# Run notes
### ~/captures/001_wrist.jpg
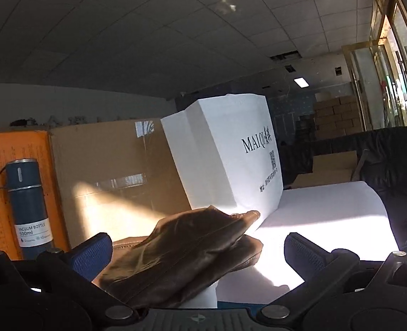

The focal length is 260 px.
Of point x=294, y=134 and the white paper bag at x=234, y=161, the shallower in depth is the white paper bag at x=234, y=161.
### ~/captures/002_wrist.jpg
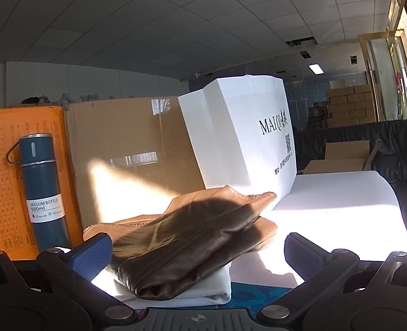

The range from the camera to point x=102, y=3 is 2324 mm.
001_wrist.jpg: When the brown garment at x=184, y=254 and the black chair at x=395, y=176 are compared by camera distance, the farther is the black chair.
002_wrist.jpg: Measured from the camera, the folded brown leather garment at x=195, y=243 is 259 mm away.
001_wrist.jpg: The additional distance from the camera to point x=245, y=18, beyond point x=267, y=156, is 2337 mm.
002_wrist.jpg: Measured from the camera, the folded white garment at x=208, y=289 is 236 mm away.
